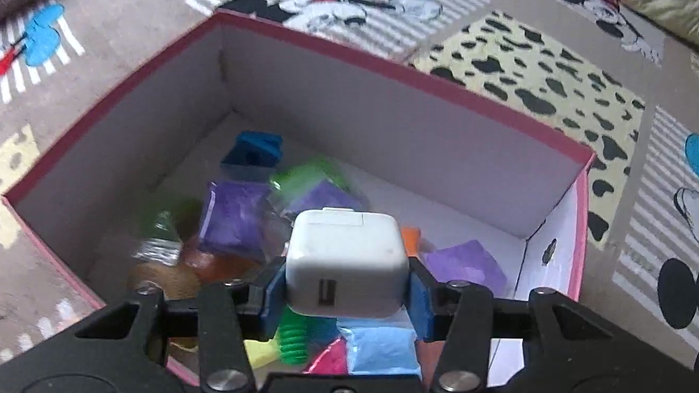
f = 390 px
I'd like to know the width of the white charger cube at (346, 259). I'd say 3.7 cm.
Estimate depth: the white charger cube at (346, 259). 11.4 cm.
